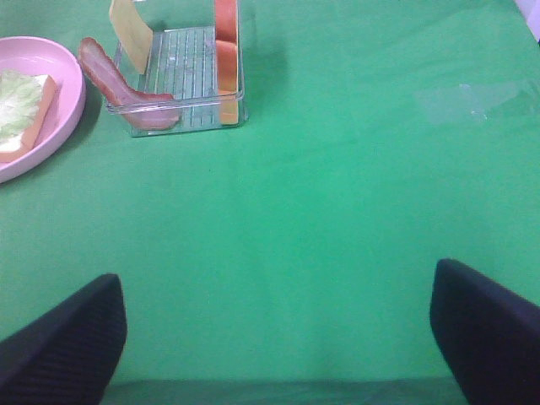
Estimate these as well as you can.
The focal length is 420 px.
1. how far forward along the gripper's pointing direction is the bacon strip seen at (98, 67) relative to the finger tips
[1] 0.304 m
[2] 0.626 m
1
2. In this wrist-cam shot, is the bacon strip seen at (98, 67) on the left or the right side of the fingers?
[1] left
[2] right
1
